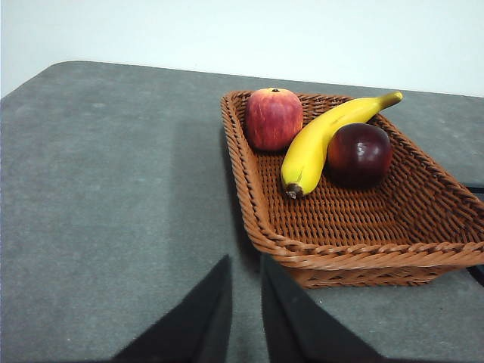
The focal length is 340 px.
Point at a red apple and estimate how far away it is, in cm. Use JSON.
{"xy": [273, 109], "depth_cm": 37.9}
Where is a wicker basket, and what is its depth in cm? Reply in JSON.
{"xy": [405, 231], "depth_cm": 32.1}
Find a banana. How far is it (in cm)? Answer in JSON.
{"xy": [303, 164], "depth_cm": 33.0}
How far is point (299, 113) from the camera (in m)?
0.39
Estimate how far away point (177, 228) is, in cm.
30.3
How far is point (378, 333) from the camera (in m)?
0.24
